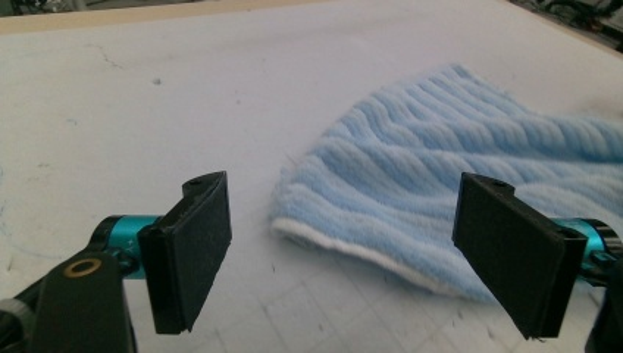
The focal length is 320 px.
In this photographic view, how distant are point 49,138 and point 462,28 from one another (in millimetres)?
419

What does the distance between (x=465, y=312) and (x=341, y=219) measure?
0.069 metres

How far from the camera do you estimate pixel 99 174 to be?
0.534 ft

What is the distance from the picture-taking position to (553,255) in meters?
0.065

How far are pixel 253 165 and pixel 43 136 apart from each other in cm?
11.5

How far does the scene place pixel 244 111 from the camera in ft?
0.704

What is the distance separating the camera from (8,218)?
0.459 feet

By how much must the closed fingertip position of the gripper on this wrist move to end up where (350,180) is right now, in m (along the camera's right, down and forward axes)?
(0.012, -0.005, 0.063)

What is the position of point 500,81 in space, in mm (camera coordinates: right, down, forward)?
(181, -91, 304)

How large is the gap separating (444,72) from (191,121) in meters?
0.222

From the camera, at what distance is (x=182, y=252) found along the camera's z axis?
0.230 feet

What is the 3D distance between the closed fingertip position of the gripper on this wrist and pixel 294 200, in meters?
0.046

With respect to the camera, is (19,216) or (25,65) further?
(25,65)

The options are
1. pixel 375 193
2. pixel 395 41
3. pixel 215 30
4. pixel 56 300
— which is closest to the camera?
pixel 56 300

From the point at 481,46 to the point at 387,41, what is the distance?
0.119 m

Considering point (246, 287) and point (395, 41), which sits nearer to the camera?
point (246, 287)

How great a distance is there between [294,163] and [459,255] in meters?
0.099

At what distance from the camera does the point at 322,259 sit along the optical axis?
150 mm

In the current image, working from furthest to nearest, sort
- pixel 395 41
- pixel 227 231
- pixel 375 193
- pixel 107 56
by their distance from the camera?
pixel 395 41 → pixel 107 56 → pixel 375 193 → pixel 227 231

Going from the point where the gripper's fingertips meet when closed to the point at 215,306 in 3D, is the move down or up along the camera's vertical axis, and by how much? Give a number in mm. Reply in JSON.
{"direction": "down", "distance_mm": 45}

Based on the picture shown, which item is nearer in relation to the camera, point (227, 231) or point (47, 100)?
point (227, 231)

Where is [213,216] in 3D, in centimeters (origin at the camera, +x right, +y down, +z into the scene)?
(-2.7, 1.1, 8.8)

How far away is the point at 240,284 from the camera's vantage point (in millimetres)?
136

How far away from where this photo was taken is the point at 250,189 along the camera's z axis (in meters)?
0.171

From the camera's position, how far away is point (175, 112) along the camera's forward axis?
203 millimetres

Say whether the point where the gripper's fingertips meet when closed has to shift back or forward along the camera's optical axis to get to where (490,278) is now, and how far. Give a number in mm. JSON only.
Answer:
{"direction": "back", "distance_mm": 30}

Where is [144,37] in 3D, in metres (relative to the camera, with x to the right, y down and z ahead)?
(-0.136, -0.113, 0.258)
